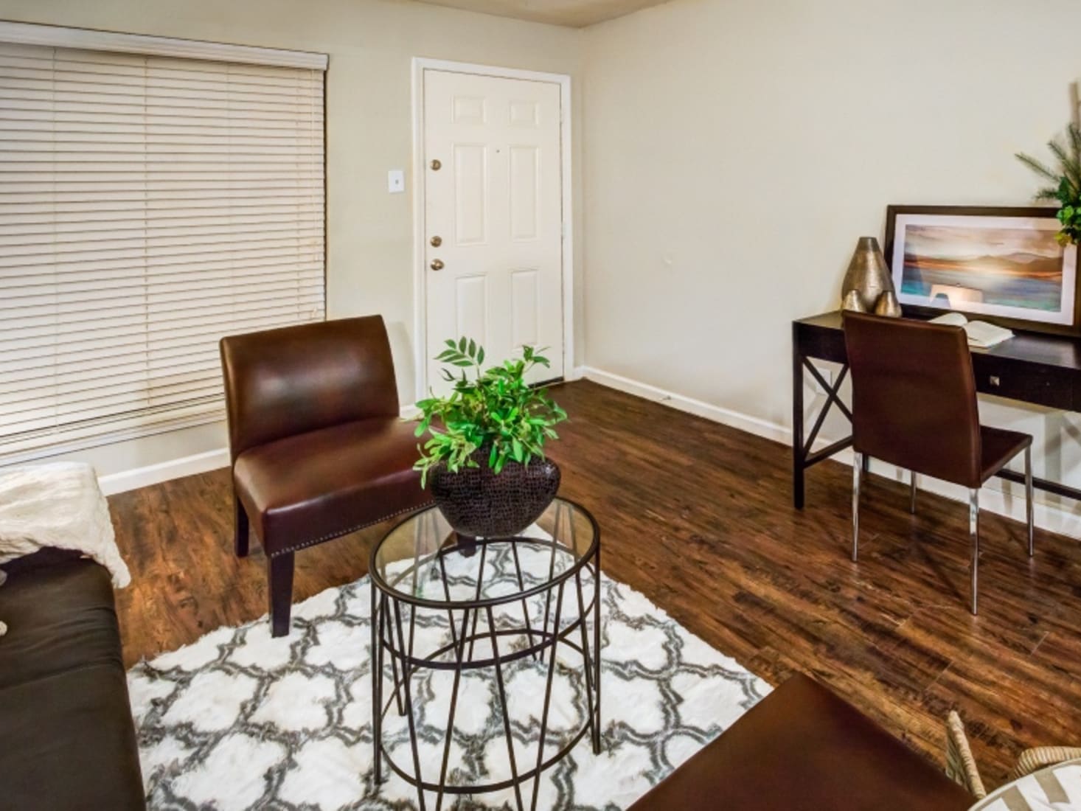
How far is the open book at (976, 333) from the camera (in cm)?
260.0
